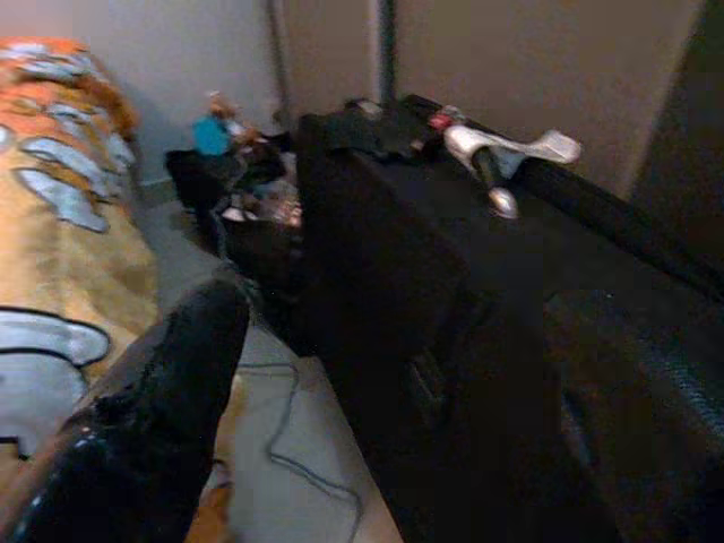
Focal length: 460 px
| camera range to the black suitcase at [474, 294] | 15.5 inches. |
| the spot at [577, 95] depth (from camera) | 23.2 inches. |
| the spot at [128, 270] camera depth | 24.5 inches. |
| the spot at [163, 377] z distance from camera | 2.6 inches. |
